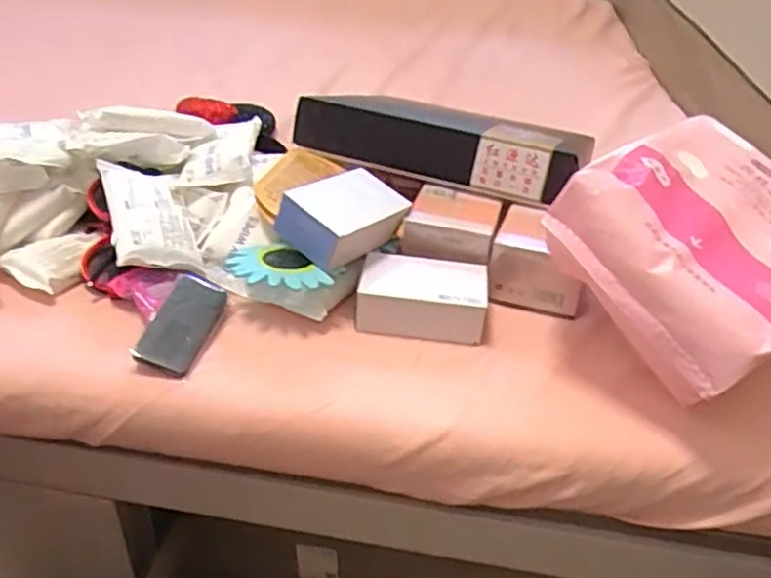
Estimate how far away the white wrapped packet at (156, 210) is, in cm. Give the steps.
Edge pixels: (97, 160), (202, 273)
Actual span ≈ 12.4 cm
Apparent span = √((202 - 97)² + (273 - 160)²) = 154 px
Focal length ≈ 650 px
Depth = focal length × actual span / apparent span = 650 × 12.4 / 154 = 52.3 cm
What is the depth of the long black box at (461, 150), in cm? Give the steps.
Edge pixels: (296, 106), (588, 163)
Actual span ≈ 27.0 cm
Apparent span = √((588 - 296)² + (163 - 106)²) = 298 px
Depth = focal length × actual span / apparent span = 650 × 27.0 / 298 = 58.9 cm
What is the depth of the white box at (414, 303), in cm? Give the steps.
Edge pixels: (356, 288), (488, 305)
Actual span ≈ 10.5 cm
Apparent span = √((488 - 356)² + (305 - 288)²) = 133 px
Depth = focal length × actual span / apparent span = 650 × 10.5 / 133 = 51.3 cm
